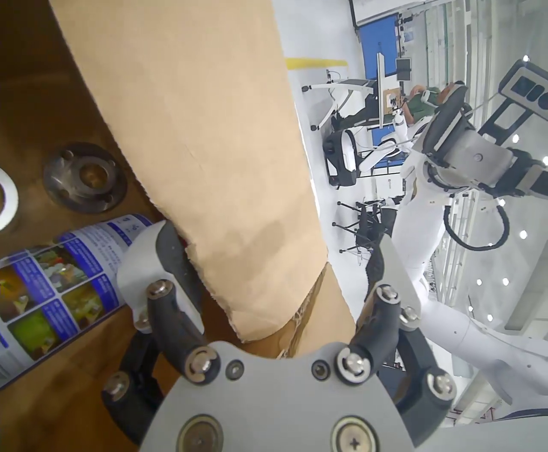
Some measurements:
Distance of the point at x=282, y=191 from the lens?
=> 5.7 in
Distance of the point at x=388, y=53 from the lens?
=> 181.1 in
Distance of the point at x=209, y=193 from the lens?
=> 4.0 in
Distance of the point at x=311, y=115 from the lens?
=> 88.7 in
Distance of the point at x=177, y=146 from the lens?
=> 3.5 in
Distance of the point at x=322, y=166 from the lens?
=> 100.7 in
